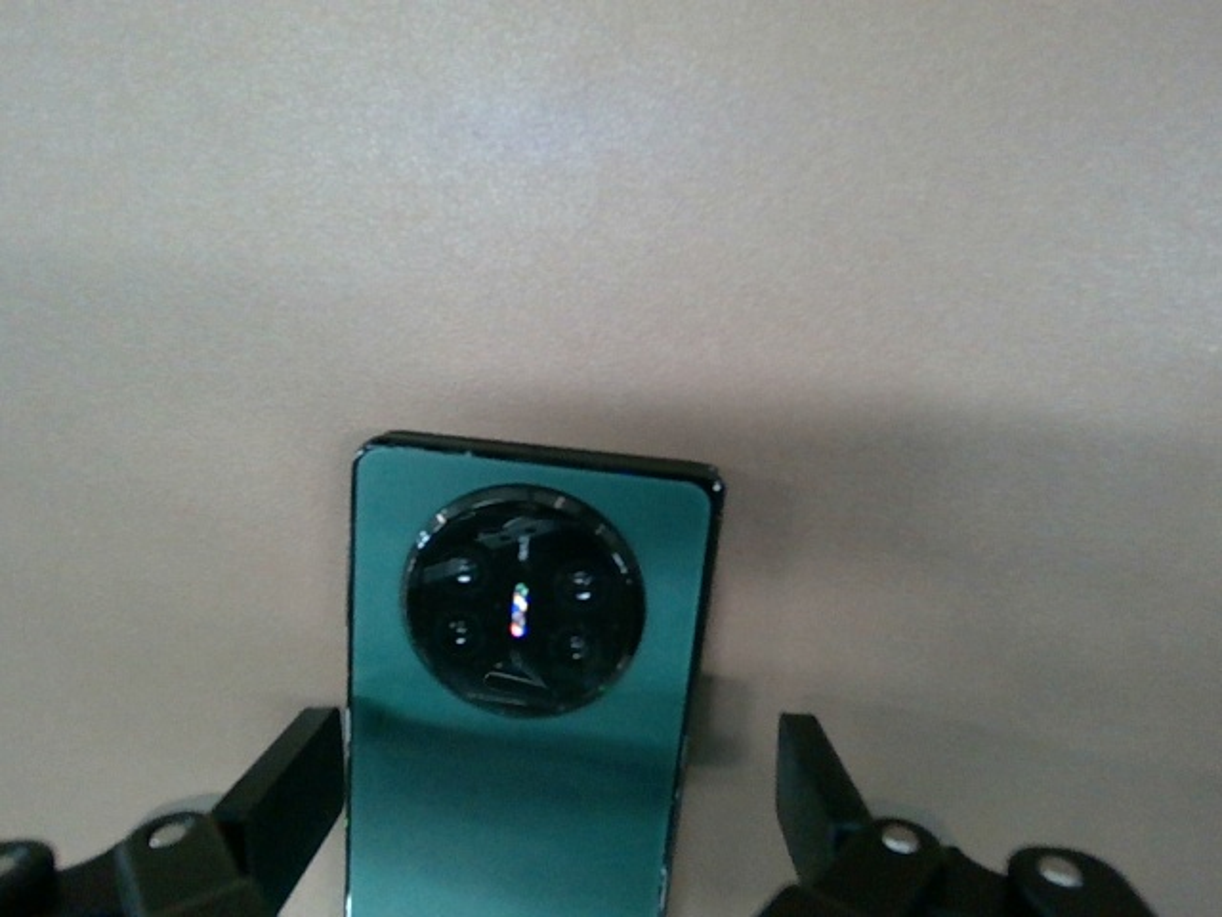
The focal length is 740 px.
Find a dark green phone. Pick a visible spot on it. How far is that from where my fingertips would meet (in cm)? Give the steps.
Where the fingertips would meet: at (567, 730), depth: about 16.4 cm
Dark green phone: at (531, 577), depth: about 13.8 cm
Ahead = object depth - fingertip depth = 13.8 - 16.4 = -2.6 cm
Right of the fingertips: about -0.5 cm
Down from the fingertips: about -3.8 cm
Straight-line distance = sqrt(ahead^2 + right^2 + down^2) = sqrt((-2.6)^2 + (-0.5)^2 + (-3.8)^2) = 4.6 cm
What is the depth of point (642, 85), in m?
0.13
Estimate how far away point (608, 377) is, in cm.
14.4
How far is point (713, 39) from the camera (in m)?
0.13
